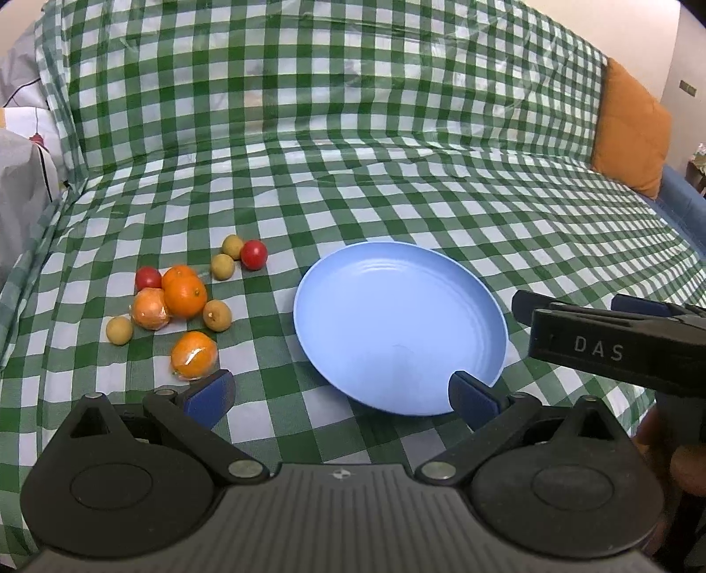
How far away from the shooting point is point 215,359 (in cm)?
25.3

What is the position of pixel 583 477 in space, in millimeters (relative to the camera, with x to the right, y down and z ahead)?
(50, 38, 46)

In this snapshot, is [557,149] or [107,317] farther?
[557,149]

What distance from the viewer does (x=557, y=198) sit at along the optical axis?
1.898 ft

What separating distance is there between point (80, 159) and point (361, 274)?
49.2cm

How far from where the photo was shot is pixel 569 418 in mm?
69

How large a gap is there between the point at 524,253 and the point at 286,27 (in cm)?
53.7

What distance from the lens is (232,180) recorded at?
1.476ft

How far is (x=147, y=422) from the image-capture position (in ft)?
0.255

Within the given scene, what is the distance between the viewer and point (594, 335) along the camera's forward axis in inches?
4.27

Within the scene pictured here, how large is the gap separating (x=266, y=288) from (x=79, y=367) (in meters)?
0.207

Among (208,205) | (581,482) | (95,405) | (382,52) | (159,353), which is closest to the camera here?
(581,482)

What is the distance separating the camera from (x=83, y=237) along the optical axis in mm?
327

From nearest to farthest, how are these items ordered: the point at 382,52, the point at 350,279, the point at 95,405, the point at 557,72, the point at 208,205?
the point at 95,405 → the point at 350,279 → the point at 208,205 → the point at 382,52 → the point at 557,72

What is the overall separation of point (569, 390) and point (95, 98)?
0.788 m

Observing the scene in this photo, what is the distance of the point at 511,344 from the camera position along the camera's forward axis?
0.303 m

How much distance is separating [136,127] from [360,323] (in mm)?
506

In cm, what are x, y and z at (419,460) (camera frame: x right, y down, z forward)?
(5.6, 12.3, 21.7)

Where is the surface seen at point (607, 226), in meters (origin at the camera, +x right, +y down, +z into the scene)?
(0.589, -0.153, 0.548)

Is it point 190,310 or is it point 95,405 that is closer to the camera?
point 95,405

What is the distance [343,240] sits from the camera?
0.383m

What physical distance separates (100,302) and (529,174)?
0.810m

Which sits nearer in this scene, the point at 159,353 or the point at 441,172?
the point at 159,353
